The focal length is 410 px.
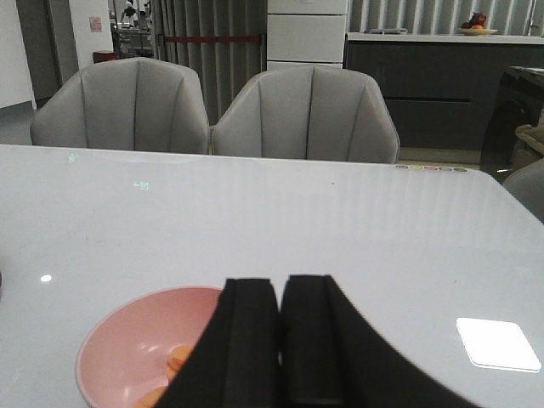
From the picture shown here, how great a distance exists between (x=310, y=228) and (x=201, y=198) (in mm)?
210

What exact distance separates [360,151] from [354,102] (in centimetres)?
13.6

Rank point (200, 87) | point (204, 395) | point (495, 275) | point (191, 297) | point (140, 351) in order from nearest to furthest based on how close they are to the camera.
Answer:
1. point (204, 395)
2. point (140, 351)
3. point (191, 297)
4. point (495, 275)
5. point (200, 87)

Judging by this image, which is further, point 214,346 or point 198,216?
point 198,216

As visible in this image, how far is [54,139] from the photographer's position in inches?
43.39

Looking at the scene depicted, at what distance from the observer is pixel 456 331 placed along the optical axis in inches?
16.27

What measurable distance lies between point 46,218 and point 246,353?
25.61 inches

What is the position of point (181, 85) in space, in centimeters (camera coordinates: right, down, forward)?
(-25.8, -30.2, 114.7)

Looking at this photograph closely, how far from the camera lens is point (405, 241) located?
1.894ft

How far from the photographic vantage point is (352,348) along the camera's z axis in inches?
3.21

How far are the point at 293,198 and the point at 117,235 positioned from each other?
0.288 m

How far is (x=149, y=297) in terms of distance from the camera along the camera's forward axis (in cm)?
39.1

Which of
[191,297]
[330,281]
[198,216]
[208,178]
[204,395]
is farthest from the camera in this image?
[208,178]

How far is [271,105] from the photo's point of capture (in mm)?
1153

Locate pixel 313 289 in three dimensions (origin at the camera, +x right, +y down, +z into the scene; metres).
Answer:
(0.010, 0.025, 0.112)

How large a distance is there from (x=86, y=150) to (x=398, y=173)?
0.705 metres

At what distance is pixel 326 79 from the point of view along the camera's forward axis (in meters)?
1.160

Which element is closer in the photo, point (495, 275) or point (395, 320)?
point (395, 320)

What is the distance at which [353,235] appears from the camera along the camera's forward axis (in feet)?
1.944

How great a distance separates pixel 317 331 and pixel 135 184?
2.397 ft

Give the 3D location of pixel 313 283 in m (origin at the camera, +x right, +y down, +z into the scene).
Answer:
(0.010, 0.024, 0.114)

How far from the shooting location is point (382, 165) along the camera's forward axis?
883 millimetres

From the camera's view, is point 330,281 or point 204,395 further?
point 330,281
